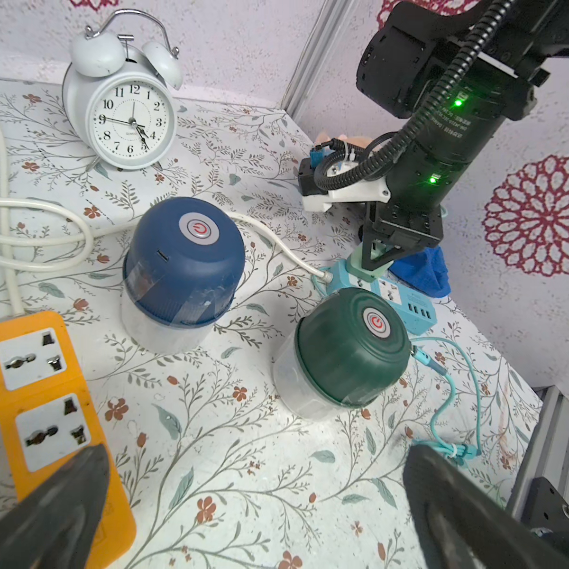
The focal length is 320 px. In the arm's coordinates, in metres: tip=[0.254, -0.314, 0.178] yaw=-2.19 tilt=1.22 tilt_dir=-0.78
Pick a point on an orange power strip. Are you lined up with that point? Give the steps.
Orange power strip: at (48, 394)
Spot straight below the gripper: (162, 527)
Offset right in the picture ≈ -0.090 m
Offset up in the picture ≈ 0.060 m
Picture right, in the arm's axes = (cos(yaw), sin(yaw)) = (cos(-2.19), sin(-2.19)) = (-0.580, -0.814)
Picture up, in the arm's axes = (-sin(yaw), cos(yaw)) = (0.814, -0.580)
Move = offset right · picture right + offset up · picture up = -0.090 · (-0.580, -0.814) + 0.060 · (0.814, -0.580) = (0.101, 0.038) m
Goal = tip + move = (0.254, -0.314) + (0.101, 0.038) = (0.355, -0.276) m
Length of the move = √(0.101² + 0.038²) = 0.108 m
Lined up (within 0.02 m)? 0.108 ≥ 0.02, so no
